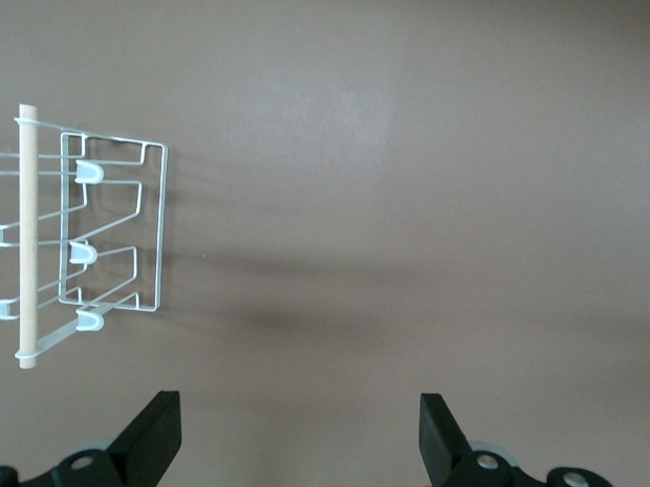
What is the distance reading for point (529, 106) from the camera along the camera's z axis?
538 millimetres

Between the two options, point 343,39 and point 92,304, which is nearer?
point 343,39

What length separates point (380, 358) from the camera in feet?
1.938

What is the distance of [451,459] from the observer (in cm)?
11.2

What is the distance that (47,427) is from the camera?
59.6 centimetres

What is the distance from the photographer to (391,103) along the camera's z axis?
0.533 metres

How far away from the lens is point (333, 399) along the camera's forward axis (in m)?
0.599

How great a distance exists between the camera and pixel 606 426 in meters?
0.619

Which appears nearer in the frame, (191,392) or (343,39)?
(343,39)

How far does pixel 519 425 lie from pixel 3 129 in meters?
0.837

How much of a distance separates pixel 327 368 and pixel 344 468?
16.9 centimetres

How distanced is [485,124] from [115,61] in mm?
487

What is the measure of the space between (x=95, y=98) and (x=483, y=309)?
23.56 inches

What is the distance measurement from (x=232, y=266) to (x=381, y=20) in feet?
1.238

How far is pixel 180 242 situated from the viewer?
1.822 feet

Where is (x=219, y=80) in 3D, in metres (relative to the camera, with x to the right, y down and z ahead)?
(-0.136, -0.210, 0.523)

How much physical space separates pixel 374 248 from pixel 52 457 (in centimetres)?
57.1

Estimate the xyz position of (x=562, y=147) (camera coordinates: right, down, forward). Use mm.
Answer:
(323, -131, 548)

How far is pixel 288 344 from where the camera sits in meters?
0.584

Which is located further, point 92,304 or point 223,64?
point 92,304

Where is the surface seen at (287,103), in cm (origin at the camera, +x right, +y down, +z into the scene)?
(-4.9, -18.3, 53.0)
